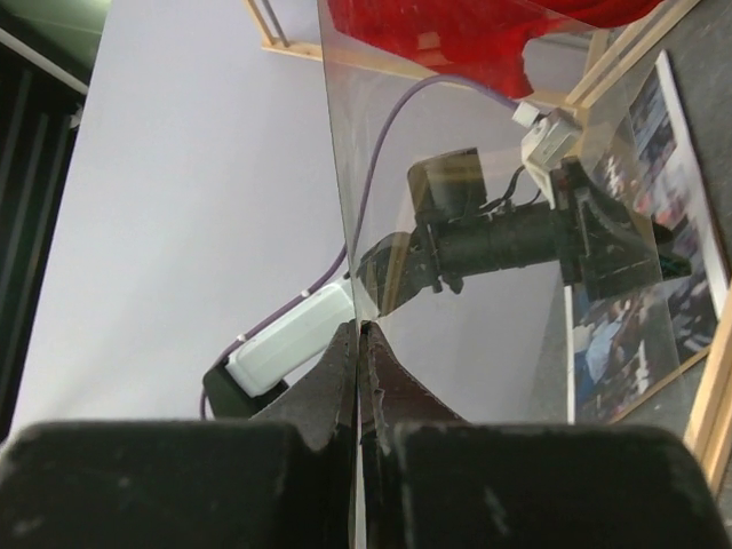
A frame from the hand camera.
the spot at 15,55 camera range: 82 inches
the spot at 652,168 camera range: 22 inches
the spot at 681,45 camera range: 22 inches
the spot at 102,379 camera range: 37 inches
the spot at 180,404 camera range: 37 inches
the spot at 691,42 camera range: 21 inches
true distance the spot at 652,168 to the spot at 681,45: 6 inches
